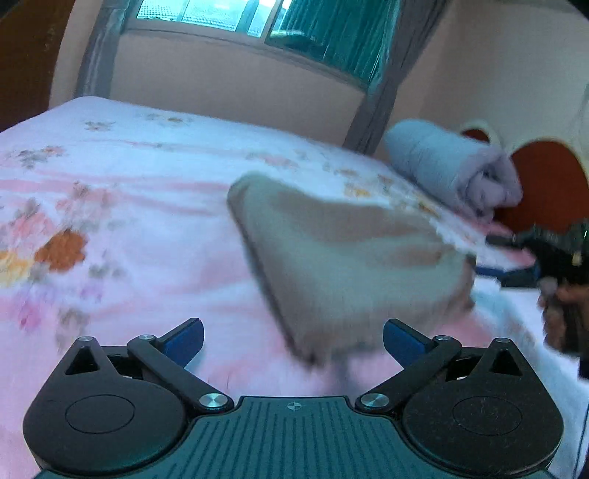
Prompt: please estimate depth for the spot at pixel column 281, row 81
Measure in cm.
Response: 134.0 cm.

Prompt: depth of the rolled lavender blanket at column 452, row 165
Measure in cm.
Response: 82.3 cm.

Prompt: Which of the two, the spot at pixel column 102, row 422 or the spot at pixel column 90, row 257, is further from the camera?
Response: The spot at pixel column 90, row 257.

Prompt: What's the z-distance of the floral bedsheet at column 129, row 206 from the camera? Measure in cm.
Response: 24.5 cm.

